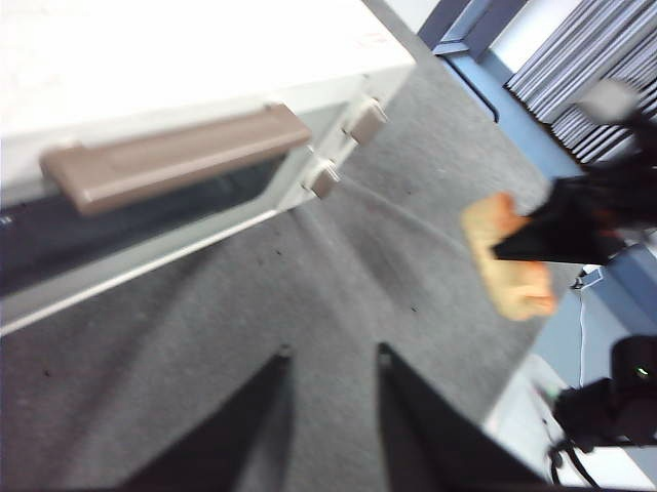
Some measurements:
the beige bar handle seen at x=169, y=158 camera depth ... 0.20 m
nearer the camera, point x=361, y=94 or point x=357, y=179 ... Point x=361, y=94
point x=357, y=179–the beige bar handle seen at x=169, y=158 distance ... 0.40 m
measured depth of point x=397, y=381 ... 0.10 m
